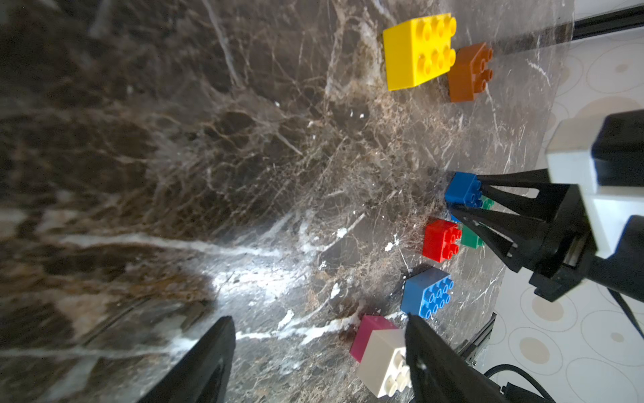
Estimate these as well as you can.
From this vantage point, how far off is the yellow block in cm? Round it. 13 centimeters
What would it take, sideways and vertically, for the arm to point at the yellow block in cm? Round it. 6 centimeters to the right, 10 centimeters up
